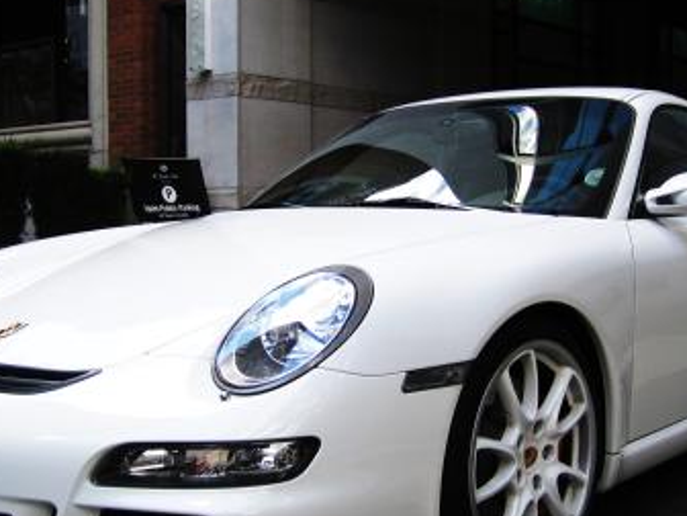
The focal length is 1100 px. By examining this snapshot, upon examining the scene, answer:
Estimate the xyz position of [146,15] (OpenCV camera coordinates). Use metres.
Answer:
(-2.12, -2.61, 11.99)

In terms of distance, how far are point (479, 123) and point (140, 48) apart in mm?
8706

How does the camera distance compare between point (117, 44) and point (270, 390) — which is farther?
point (117, 44)

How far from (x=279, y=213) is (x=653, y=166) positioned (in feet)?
4.15

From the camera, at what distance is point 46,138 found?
42.9 ft

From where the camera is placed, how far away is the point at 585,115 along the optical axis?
371cm

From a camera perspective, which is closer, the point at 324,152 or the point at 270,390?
the point at 270,390

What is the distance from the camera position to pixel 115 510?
2.24 metres

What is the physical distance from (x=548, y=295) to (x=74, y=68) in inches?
439

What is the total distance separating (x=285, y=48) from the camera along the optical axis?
11.0m

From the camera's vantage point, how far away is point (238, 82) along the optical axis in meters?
10.5

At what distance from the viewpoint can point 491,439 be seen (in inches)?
109

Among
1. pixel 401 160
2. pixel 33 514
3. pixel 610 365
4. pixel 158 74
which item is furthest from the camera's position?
pixel 158 74

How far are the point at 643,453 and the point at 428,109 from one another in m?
1.63

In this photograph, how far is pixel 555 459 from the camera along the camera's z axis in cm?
292

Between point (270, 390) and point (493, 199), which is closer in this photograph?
point (270, 390)

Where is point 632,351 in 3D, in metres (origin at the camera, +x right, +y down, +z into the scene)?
(0.84, 0.27, 3.18)

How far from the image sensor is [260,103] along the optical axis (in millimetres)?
10742

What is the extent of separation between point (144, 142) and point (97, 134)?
2.63 ft

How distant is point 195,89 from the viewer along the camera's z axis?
1093 centimetres

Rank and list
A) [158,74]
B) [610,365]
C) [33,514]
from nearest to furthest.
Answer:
1. [33,514]
2. [610,365]
3. [158,74]

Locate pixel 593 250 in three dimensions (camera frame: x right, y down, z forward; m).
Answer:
(0.71, -0.02, 3.10)

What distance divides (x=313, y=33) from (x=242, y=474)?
9430 mm
